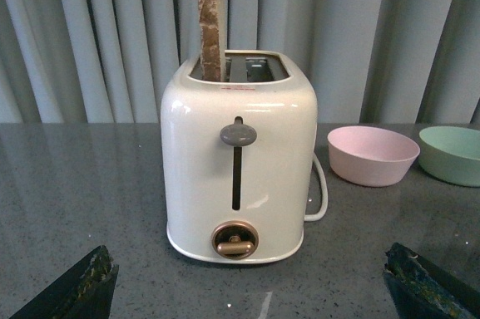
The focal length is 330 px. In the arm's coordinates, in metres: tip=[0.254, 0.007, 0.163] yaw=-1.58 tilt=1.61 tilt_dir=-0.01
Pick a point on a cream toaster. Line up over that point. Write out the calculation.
Cream toaster: pixel (236, 154)
Spot straight below the gripper: below the image
Error right in the image ~ 0.009 m
Error up in the image ~ 0.138 m
Image right, in the arm's axes = (cos(yaw), sin(yaw)) = (cos(-1.58), sin(-1.58)) = (-0.009, -1.000)
Image up, in the arm's axes = (-sin(yaw), cos(yaw)) = (1.000, -0.009)
Move = error right * image right + error up * image up = 0.009 * (-0.009, -1.000) + 0.138 * (1.000, -0.009) = (0.138, -0.010) m
Goal = tip + move = (0.254, 0.007) + (0.138, -0.010) = (0.392, -0.003) m
Length of the move = sqrt(0.138**2 + (-0.010)**2) = 0.138 m
Lined up to begin with (within 0.02 m)? 0.138 >= 0.02, so no
